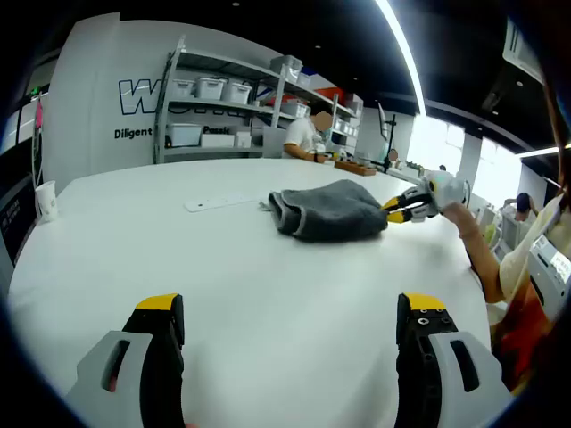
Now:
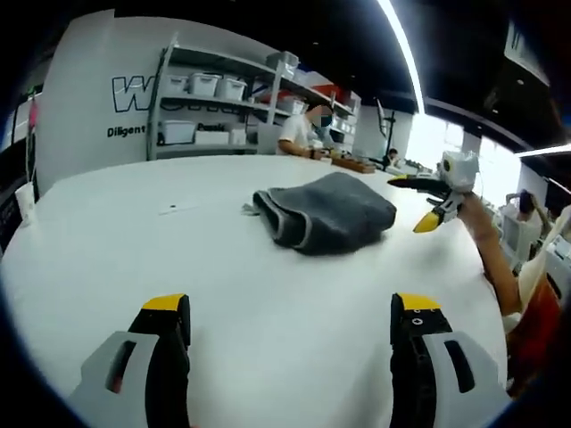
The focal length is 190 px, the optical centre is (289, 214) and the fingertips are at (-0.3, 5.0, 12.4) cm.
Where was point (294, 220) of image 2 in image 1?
[295, 214]
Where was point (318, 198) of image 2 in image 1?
[324, 199]
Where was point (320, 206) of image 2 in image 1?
[325, 206]
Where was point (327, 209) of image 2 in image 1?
[331, 209]
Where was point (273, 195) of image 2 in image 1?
[284, 196]
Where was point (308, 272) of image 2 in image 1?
[315, 262]
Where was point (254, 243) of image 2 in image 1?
[265, 239]
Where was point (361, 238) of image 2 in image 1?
[361, 235]
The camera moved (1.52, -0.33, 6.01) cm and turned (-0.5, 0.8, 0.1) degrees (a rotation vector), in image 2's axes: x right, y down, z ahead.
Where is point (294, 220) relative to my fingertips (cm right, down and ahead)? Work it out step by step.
Same point in image 1: (295, 214)
Lens distortion: small
Corrected for the turn = (295, 214) rotated by (0.5, -0.8, -0.1) degrees = (292, 212)
Parallax in y = 212 - 220 = -8 px, too small to triangulate
Depth ≈ 25.1 cm
Right of the camera = (x - centre x) × depth / focal length = (294 - 289) × 25.1 / 190 = 0.7 cm
Down from the camera = (y - centre y) × depth / focal length = (220 - 214) × 25.1 / 190 = 0.8 cm
From the fingertips = (right, down, depth) - fingertips = (0.7, 0.8, 25.1) - (-0.3, 5.0, 12.4) = (1.0, -4.2, 12.7) cm
Between the fingers? no
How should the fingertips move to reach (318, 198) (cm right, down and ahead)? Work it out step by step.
Same point in image 1: (324, 199)
Lens distortion: small
Corrected for the turn = (324, 199) rotated by (0.5, -0.8, -0.1) degrees = (321, 197)
Parallax in x = 321 - 318 = 3 px, too small to triangulate
Depth ≈ 33.5 cm
Right of the camera ≈ 5.3 cm
Down from the camera ≈ -2.9 cm
From the fingertips = (right, down, depth) - fingertips = (5.3, -2.9, 33.5) - (-0.3, 5.0, 12.4) = (5.6, -7.9, 21.1) cm
Between the fingers? no
